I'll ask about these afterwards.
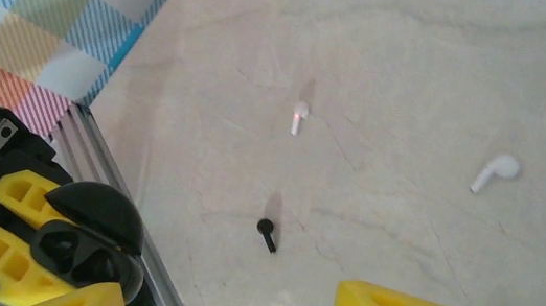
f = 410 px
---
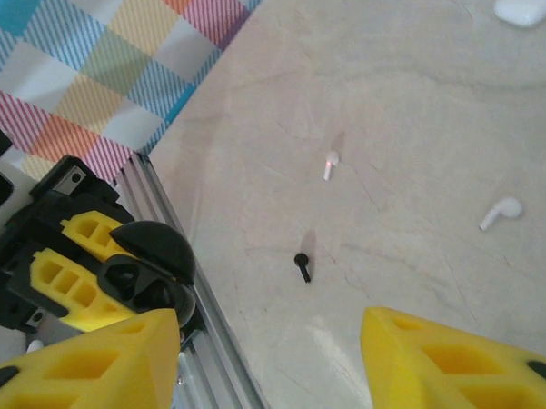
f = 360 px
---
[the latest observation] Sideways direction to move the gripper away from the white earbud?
left

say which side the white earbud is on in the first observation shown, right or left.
right

